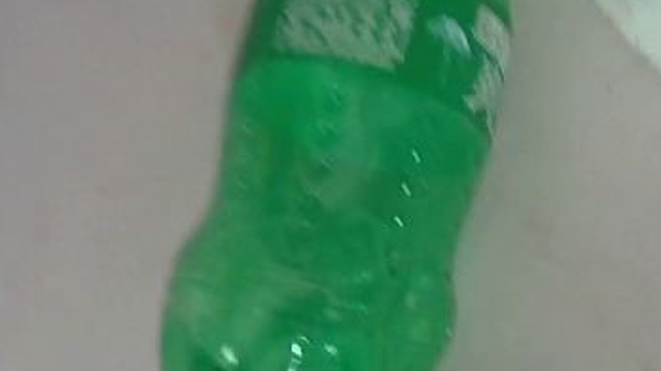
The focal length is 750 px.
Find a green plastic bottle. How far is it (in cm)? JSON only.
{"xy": [311, 284], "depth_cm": 13.9}
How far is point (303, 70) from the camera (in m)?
0.145
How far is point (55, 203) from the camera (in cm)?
21.0
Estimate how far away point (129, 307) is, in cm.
20.0
